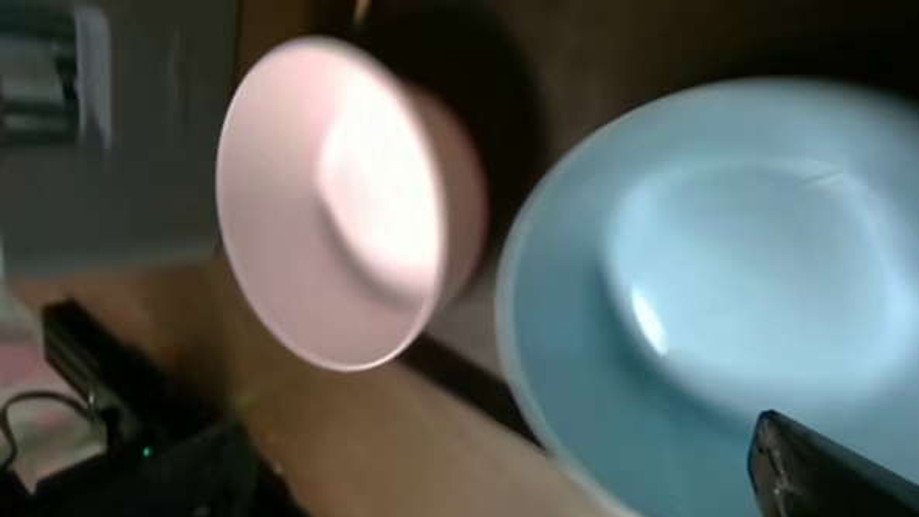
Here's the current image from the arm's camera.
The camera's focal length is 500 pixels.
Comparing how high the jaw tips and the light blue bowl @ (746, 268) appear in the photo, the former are lower.
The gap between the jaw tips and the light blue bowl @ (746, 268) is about 106 millimeters.
